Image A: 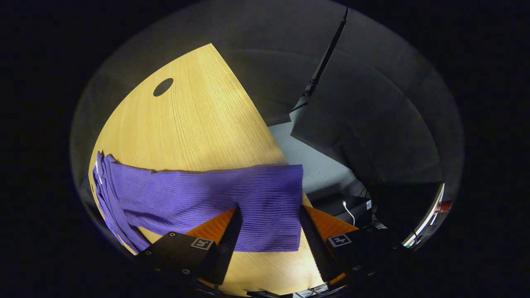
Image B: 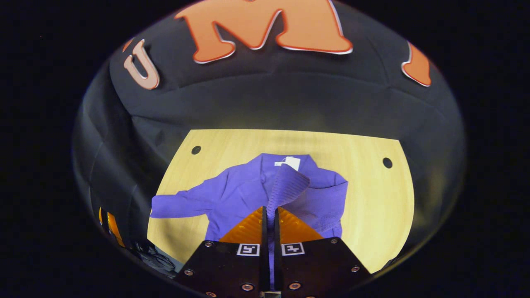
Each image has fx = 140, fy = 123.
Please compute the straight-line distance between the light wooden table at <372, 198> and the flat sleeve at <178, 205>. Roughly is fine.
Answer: roughly 71 cm
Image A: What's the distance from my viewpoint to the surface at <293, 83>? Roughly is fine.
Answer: It's roughly 50 cm from the lens.
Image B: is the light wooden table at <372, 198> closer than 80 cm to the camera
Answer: Yes
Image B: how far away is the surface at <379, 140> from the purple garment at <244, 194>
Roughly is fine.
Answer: Best guess: 63 cm.
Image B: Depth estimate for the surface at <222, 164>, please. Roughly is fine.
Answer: The camera is 52 cm from the surface at <222, 164>.
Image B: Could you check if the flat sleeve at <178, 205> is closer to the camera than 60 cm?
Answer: Yes
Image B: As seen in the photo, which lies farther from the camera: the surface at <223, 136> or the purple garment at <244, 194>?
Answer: The more distant is the surface at <223, 136>.
